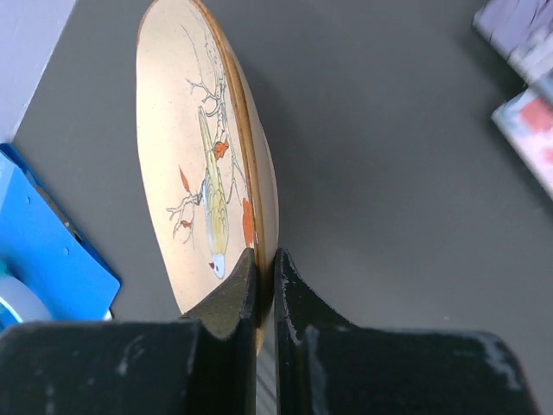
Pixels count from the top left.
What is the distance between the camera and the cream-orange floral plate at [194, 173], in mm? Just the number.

199

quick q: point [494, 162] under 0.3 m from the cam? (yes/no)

yes

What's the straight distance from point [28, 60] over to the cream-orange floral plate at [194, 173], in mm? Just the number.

291

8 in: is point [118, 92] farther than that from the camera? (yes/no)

yes

